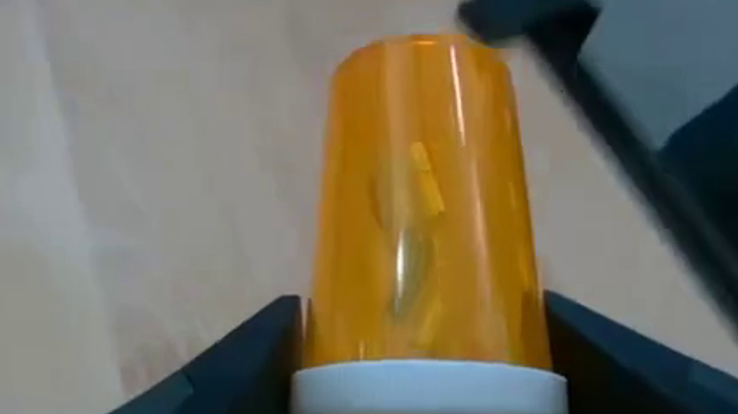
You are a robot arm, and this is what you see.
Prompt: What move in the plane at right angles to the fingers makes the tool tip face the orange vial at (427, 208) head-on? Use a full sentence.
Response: The in-plane displacement between the gripper axis and the orange vial at (427, 208) amounts to 0.0 in right and 1.0 in up.

